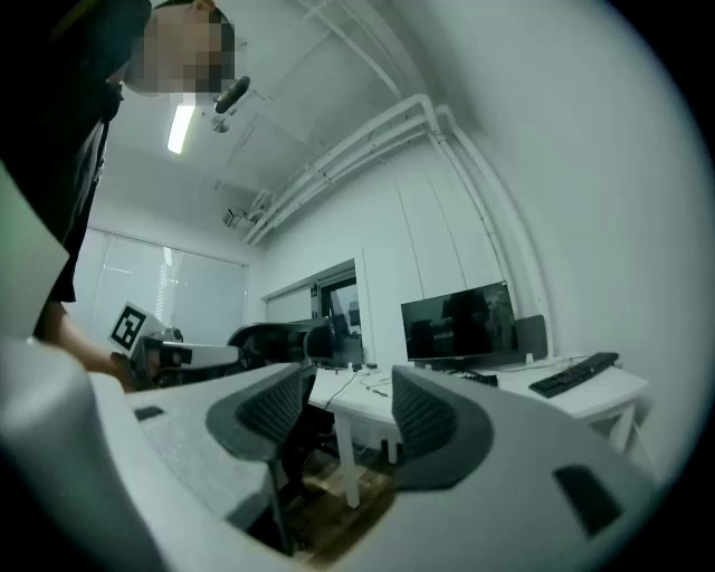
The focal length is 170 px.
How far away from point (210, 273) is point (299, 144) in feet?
7.784

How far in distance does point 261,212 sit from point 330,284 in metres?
1.597

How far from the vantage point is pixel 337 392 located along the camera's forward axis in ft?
2.699

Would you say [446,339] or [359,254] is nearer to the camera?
[446,339]

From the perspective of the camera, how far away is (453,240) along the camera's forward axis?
1.091 metres

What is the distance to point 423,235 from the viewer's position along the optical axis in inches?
48.58

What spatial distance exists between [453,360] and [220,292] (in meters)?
3.077

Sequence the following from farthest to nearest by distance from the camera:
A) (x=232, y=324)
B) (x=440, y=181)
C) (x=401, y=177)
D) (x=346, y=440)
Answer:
1. (x=232, y=324)
2. (x=401, y=177)
3. (x=440, y=181)
4. (x=346, y=440)

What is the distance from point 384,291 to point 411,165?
122.9 cm

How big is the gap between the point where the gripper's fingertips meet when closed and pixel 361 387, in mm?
944

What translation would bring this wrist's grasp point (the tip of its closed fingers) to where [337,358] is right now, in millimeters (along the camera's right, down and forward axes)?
(-106, 595, 1329)

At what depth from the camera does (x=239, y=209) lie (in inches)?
95.81

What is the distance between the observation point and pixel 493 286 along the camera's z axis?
72.2 cm

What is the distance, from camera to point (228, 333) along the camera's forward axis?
90.10 inches

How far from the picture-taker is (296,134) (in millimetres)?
1705

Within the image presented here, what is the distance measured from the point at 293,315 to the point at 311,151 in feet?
7.937

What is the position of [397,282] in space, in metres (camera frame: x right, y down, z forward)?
(0.372, -0.027, 1.321)

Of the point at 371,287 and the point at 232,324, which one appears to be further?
the point at 232,324

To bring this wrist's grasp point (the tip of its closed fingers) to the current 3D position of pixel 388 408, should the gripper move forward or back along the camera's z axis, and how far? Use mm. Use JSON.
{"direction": "forward", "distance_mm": 489}

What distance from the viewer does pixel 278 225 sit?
111.49 inches

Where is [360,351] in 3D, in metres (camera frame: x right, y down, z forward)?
(0.078, 0.531, 1.306)

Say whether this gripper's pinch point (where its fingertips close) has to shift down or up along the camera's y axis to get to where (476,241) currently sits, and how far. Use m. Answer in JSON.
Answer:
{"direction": "up", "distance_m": 0.353}

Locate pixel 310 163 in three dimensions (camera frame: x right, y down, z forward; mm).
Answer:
(-573, -1728, 2059)

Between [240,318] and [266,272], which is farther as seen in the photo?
[266,272]

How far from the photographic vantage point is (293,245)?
7.810 feet

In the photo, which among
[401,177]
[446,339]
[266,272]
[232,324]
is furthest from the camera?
[266,272]

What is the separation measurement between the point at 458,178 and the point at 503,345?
3.875ft
